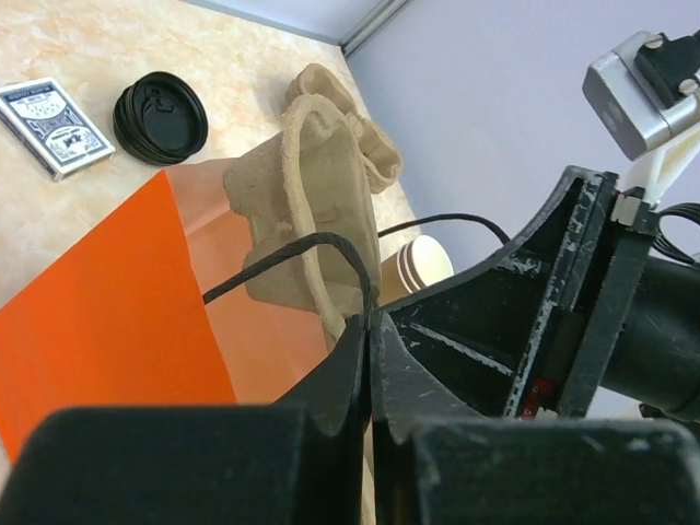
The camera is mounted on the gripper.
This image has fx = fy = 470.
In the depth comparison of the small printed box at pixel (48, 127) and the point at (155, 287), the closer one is the point at (155, 287).
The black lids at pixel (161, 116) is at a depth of 52.2 cm.
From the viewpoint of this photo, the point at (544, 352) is 16.7 cm away.
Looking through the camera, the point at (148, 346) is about 23.4 cm away.
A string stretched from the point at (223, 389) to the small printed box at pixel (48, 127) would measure 38.6 cm.
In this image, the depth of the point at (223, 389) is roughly 20.8 cm.
